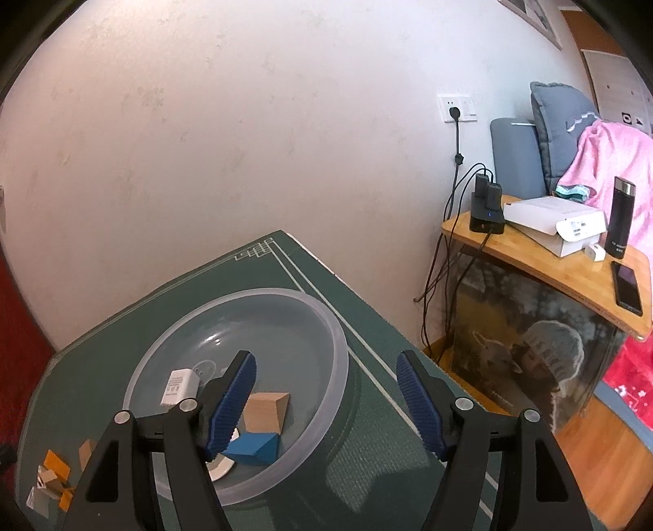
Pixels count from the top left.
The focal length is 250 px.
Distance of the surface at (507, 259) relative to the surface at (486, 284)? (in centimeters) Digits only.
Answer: 15.1
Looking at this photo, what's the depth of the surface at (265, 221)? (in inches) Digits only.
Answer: 19.8
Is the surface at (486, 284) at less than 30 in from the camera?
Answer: yes
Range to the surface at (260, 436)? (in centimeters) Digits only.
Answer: 14.7
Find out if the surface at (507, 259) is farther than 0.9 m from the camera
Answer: no
